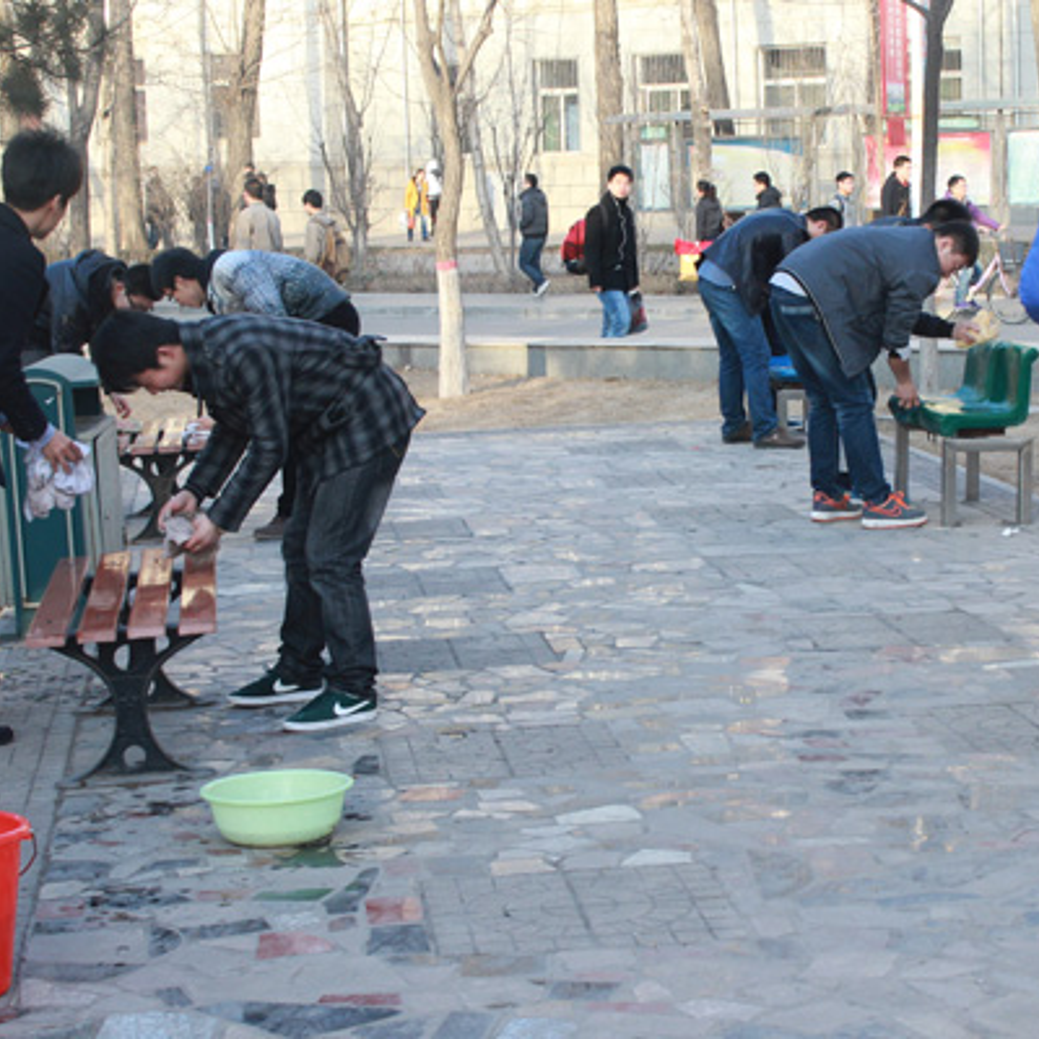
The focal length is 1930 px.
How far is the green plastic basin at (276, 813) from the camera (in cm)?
488.7
